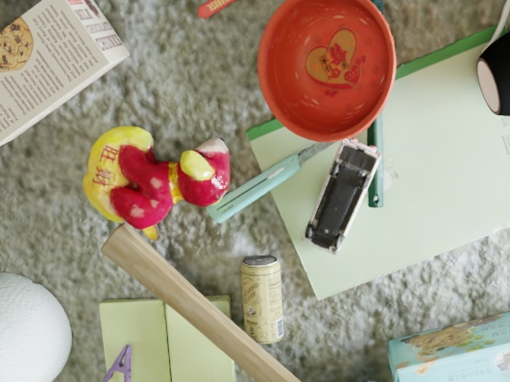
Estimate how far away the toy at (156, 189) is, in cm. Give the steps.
Edge pixels: (83, 182), (230, 182)
True size ≈ 13.5 cm
Size in the image = 230 - 83 = 147 px
Focal length ≈ 880 px
Depth = focal length * true size / size in the image = 880 * 13.5 / 147 = 80.8 cm
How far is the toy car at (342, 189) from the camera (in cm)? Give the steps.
Edge pixels: (363, 144), (320, 247)
True size ≈ 10.3 cm
Size in the image = sqrt((363 - 320)^2 + (247 - 144)^2) = 112 px
Depth = focal length * true size / size in the image = 880 * 10.3 / 112 = 80.9 cm
